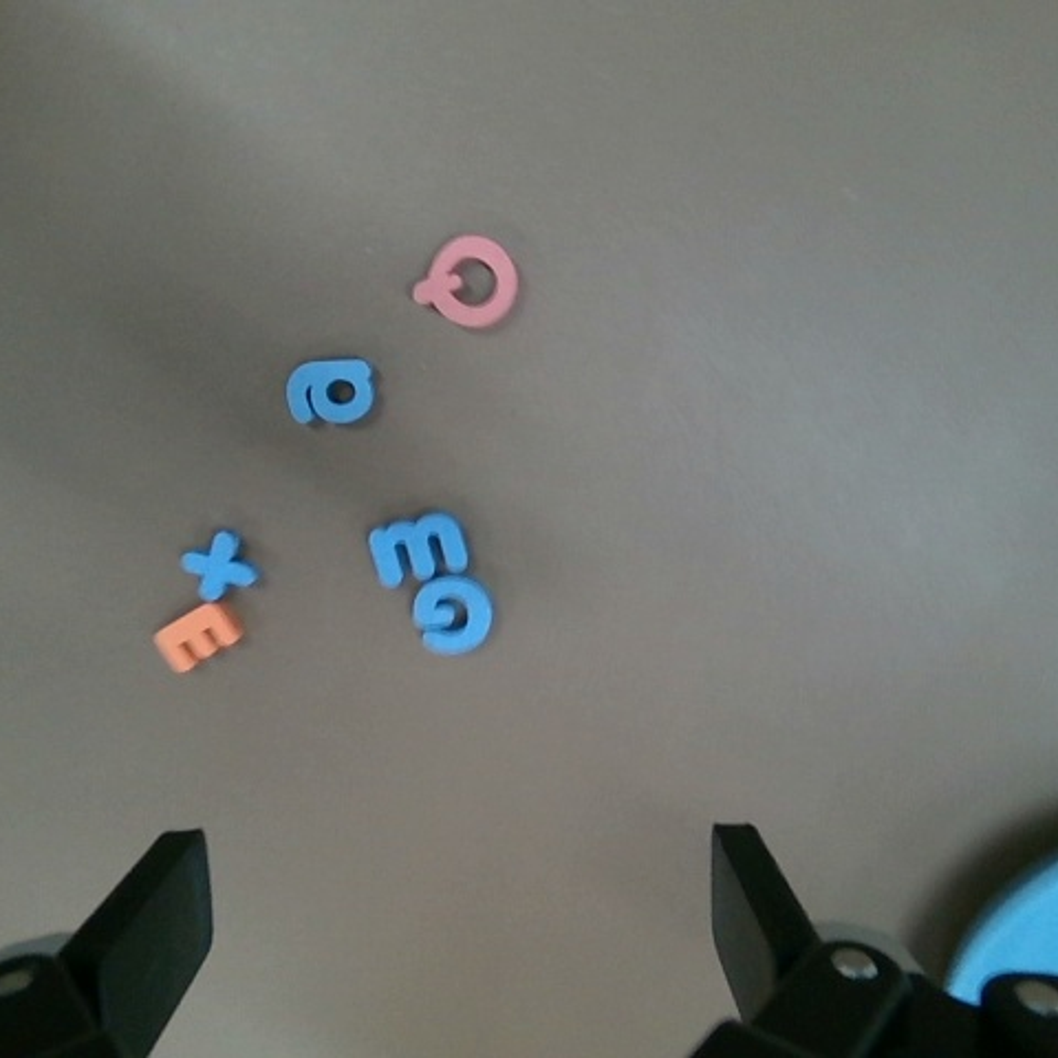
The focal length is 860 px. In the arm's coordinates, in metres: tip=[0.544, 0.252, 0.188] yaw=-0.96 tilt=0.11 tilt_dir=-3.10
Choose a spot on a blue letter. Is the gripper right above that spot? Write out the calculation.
Blue letter: at (450, 605)
Where the gripper would land: (512, 584)
Error right in the image ≈ -0.026 m
Error up in the image ≈ -0.009 m
Image right, in the arm's axes = (cos(yaw), sin(yaw)) = (cos(-0.96), sin(-0.96)) = (0.574, -0.819)
Image up, in the arm's axes = (-sin(yaw), cos(yaw)) = (0.819, 0.574)
Move = error right × image right + error up × image up = -0.026 × (0.574, -0.819) + (-0.009) × (0.819, 0.574) = (-0.022, 0.016) m
New position = tip + move = (0.544, 0.252) + (-0.022, 0.016) = (0.522, 0.268) m
Length of the move = √((-0.022)² + 0.016²) = 0.027 m
Lined up (within 0.02 m)? 0.027 ≥ 0.02, so no
